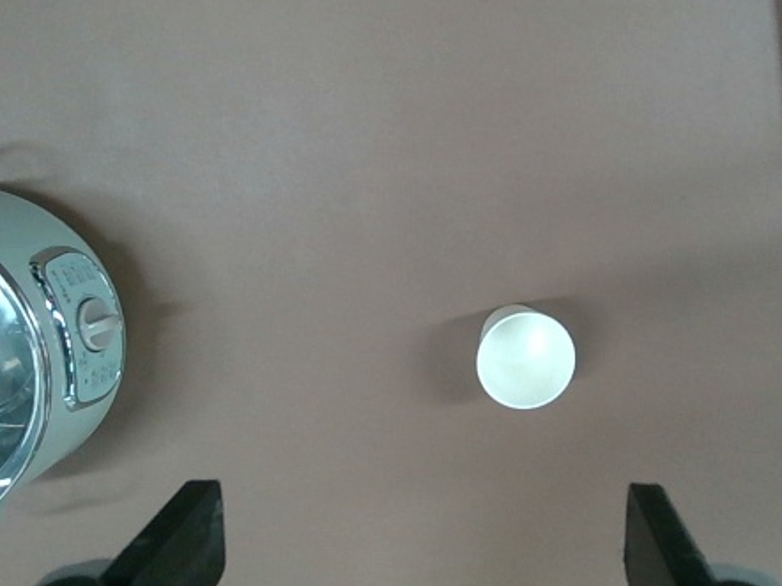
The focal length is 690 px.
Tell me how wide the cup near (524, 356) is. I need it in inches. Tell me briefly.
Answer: The physical width of the cup near (524, 356) comes out to 3.0 in.
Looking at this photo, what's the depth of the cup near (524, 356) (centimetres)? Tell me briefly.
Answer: Looking through the camera, the cup near (524, 356) is about 54.7 cm away.
